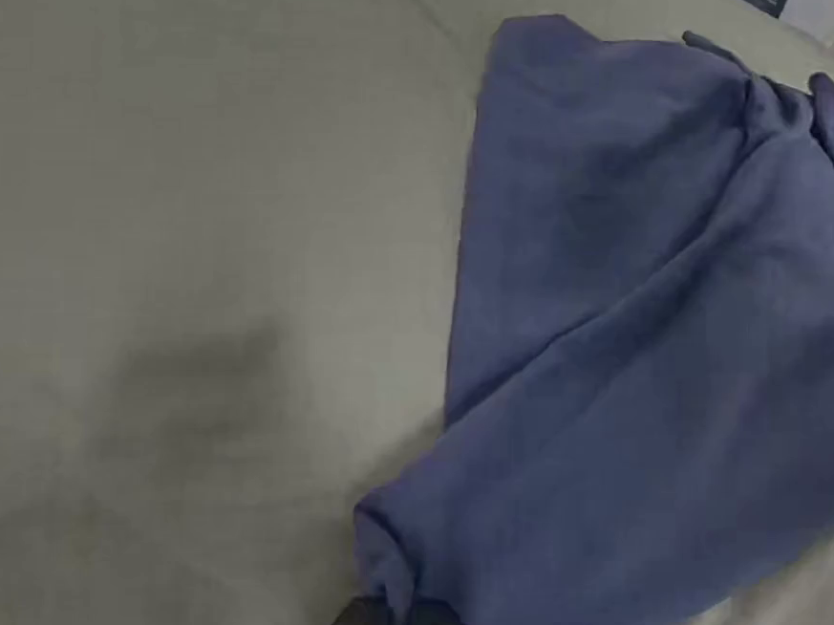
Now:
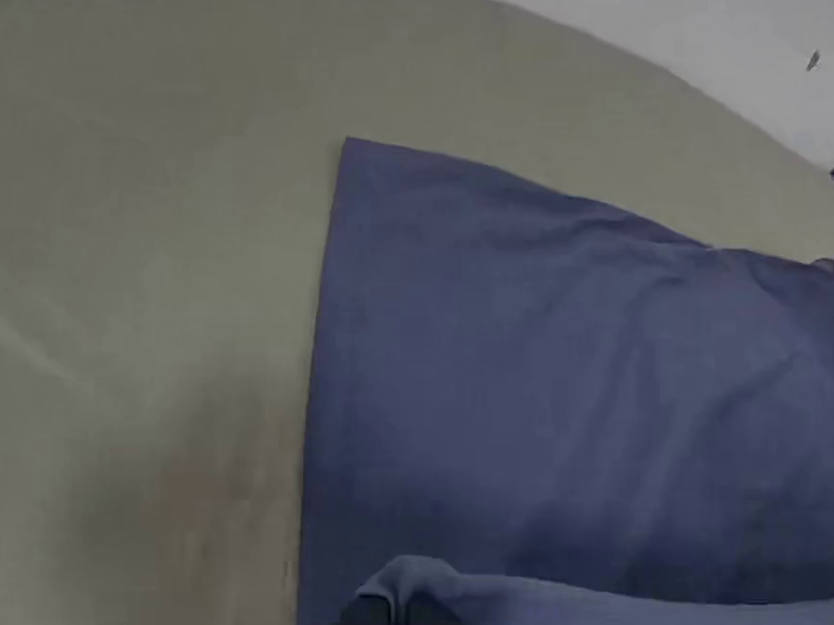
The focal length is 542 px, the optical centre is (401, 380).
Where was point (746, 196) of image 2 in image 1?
out of view
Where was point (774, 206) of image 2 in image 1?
out of view
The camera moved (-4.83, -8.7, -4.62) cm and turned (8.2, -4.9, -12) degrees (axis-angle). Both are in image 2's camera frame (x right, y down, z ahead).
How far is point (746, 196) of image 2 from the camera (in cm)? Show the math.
Same point in image 1: out of view, so can't triangulate
Depth ≈ 53.6 cm
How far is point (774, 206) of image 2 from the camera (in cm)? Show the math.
Same point in image 1: out of view, so can't triangulate
Depth ≈ 55.7 cm
